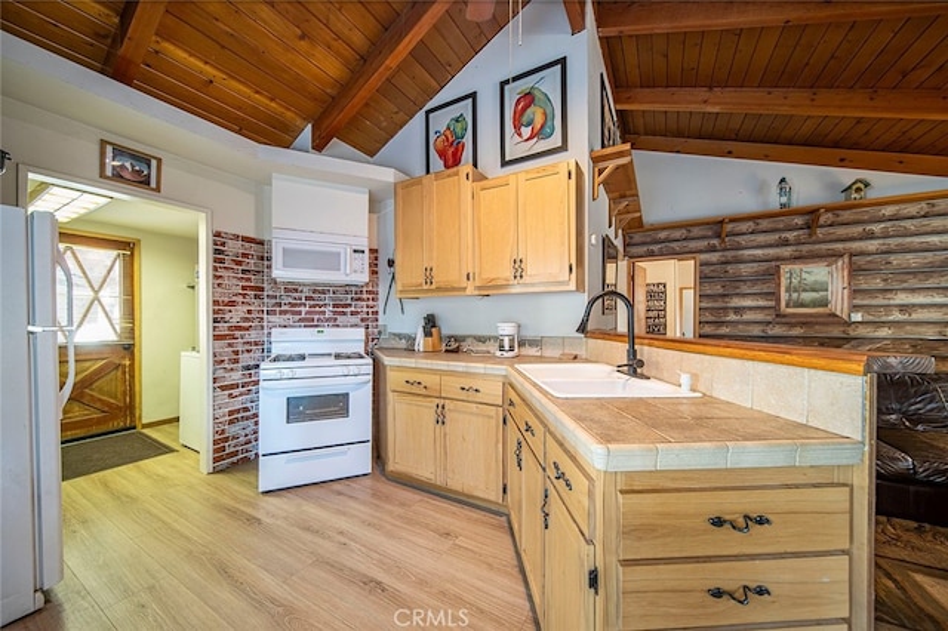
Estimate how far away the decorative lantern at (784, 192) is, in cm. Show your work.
Opposite edges: (784, 176), (784, 209)
Actual size ~ 35.2 cm
Apparent size = 209 - 176 = 33 px
Focal length ~ 360 px
Depth = focal length * actual size / apparent size = 360 * 35.2 / 33 = 384.0 cm
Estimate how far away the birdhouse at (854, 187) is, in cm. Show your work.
Opposite edges: (842, 189), (869, 189)
Actual size ~ 27.3 cm
Apparent size = 869 - 842 = 27 px
Depth = focal length * actual size / apparent size = 360 * 27.3 / 27 = 364.0 cm
